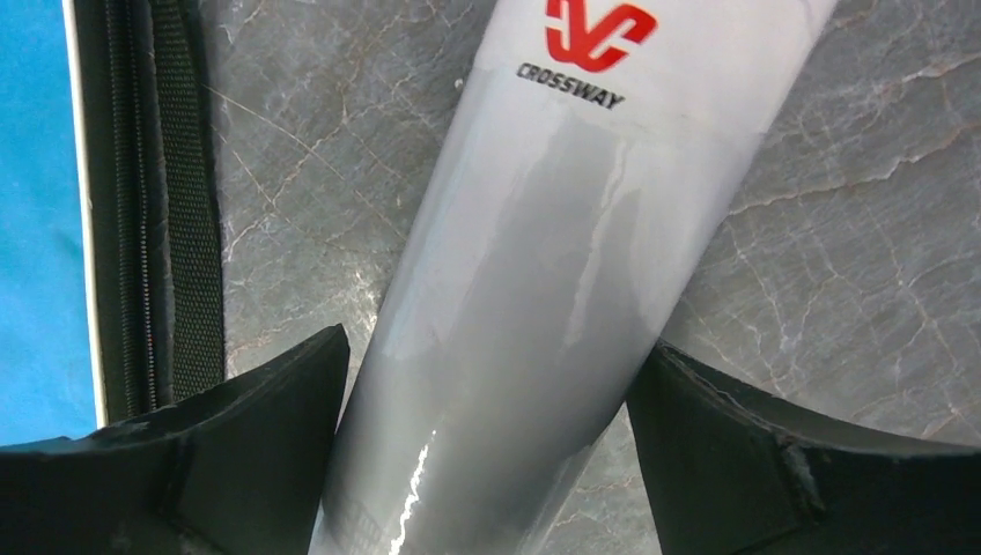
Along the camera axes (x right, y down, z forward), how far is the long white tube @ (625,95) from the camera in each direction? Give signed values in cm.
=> (2.4, -3.3, 8.8)
